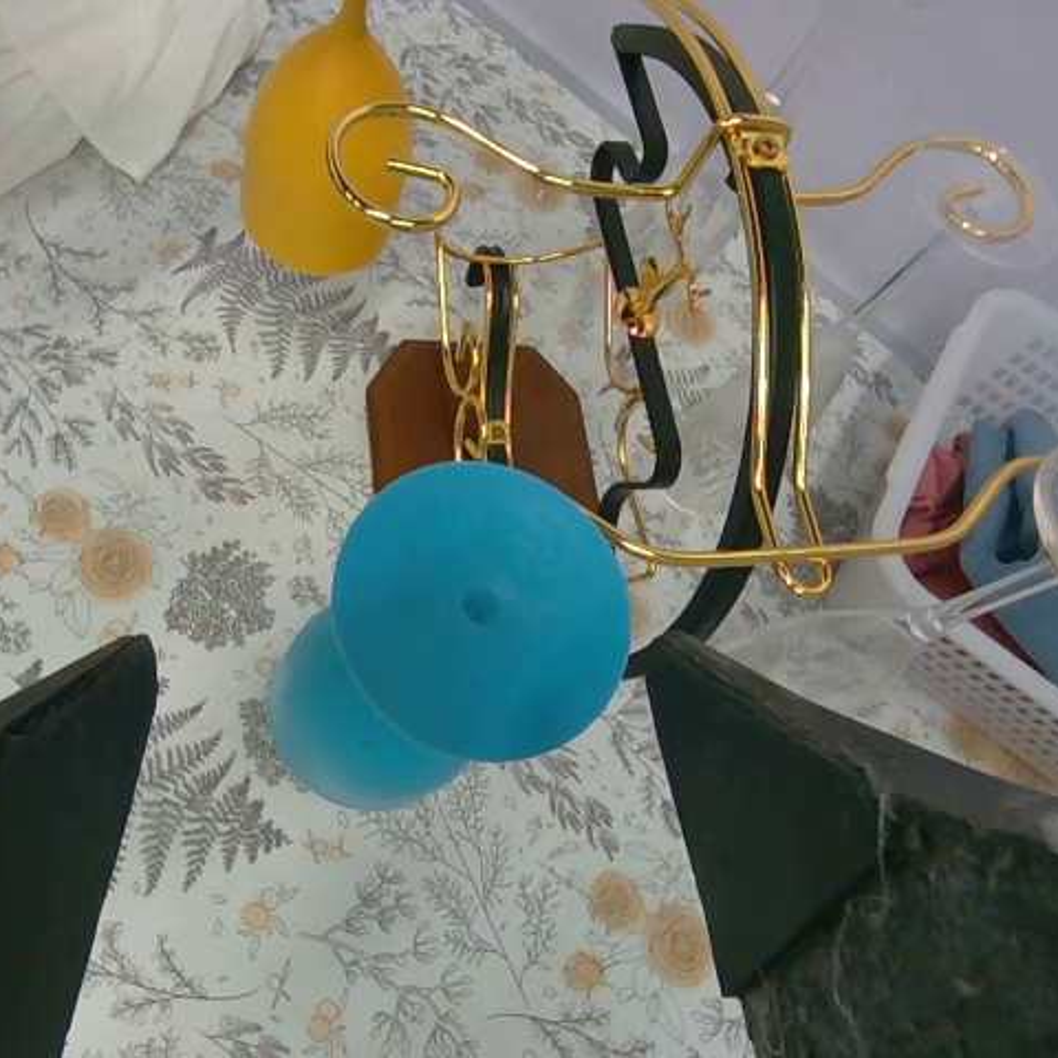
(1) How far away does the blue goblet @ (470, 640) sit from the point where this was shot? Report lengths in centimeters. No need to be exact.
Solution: Approximately 21cm
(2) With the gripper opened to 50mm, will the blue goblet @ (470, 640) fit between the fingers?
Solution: No
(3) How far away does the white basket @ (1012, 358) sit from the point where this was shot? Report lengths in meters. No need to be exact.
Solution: Approximately 0.57m
